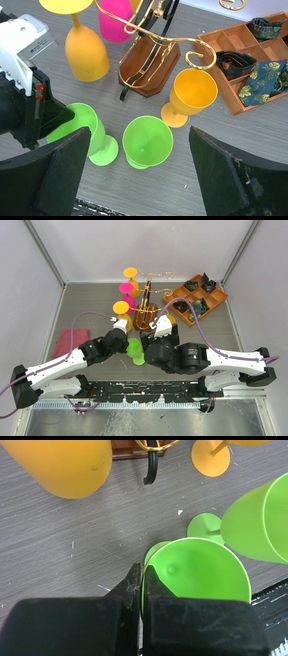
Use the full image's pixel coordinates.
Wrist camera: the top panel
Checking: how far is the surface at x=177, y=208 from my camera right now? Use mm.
401 mm.
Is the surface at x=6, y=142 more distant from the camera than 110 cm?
No.
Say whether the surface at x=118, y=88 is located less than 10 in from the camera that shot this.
No.
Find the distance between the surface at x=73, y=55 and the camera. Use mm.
320 mm.
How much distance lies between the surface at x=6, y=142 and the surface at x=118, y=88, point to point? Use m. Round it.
0.31 m.
